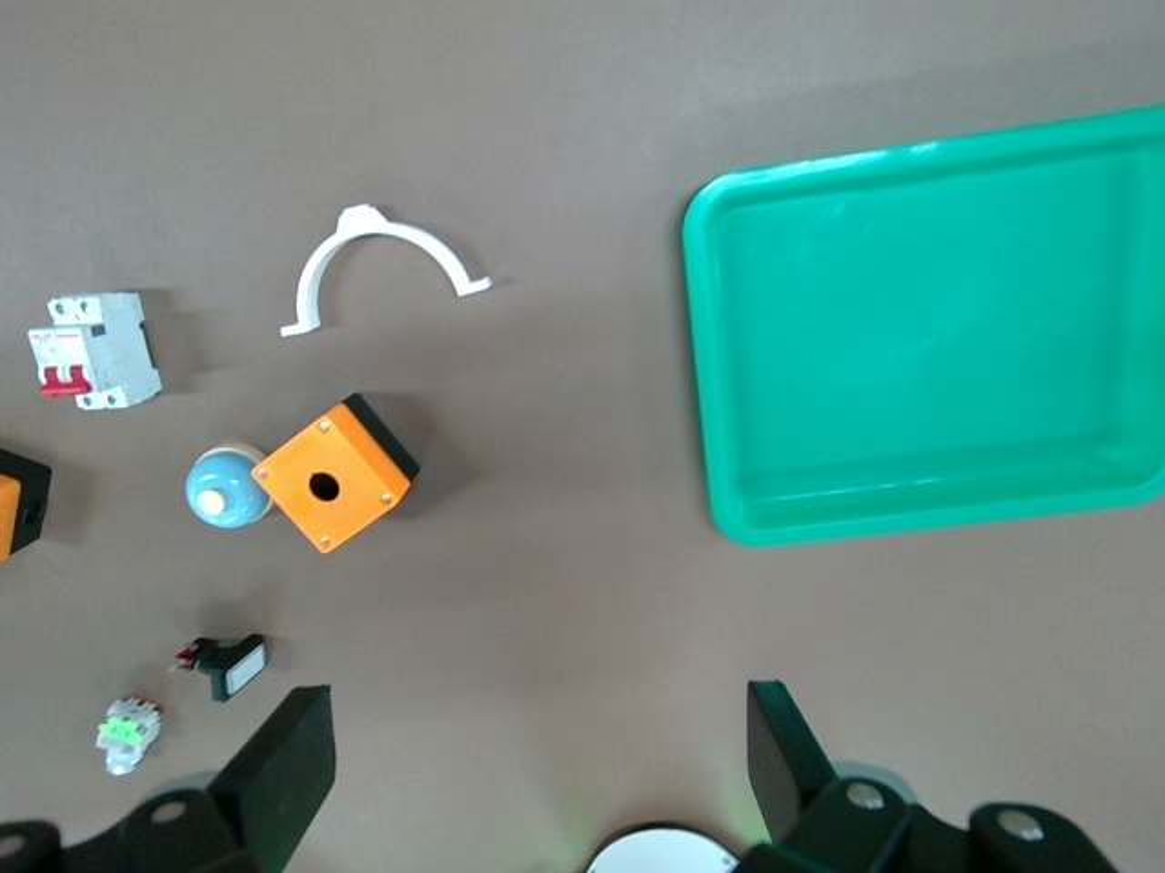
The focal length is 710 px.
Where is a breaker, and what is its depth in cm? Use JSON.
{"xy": [95, 359], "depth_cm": 46.3}
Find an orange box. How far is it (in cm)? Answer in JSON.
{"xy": [341, 473], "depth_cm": 47.5}
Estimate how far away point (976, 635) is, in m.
0.566
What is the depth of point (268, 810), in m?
0.118
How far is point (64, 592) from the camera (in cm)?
59.1
